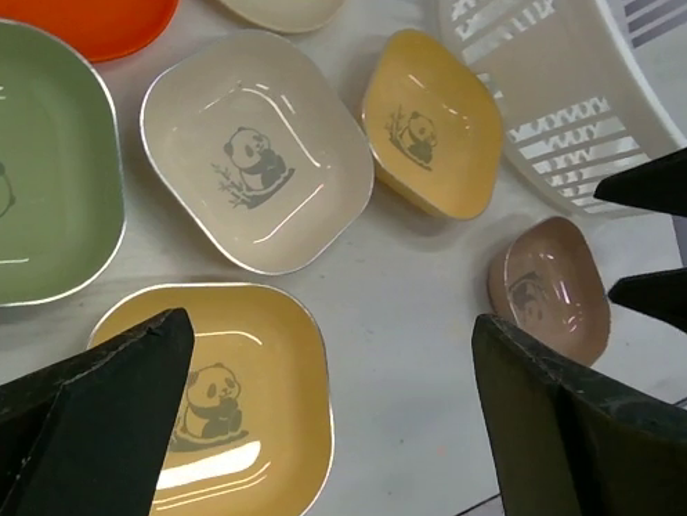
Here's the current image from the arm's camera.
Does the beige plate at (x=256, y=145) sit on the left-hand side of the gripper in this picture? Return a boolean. True
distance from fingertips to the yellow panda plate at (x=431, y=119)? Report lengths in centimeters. Around 37.3 centimetres, I'd say.
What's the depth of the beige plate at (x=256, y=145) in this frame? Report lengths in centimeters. Estimated at 37.7 centimetres.
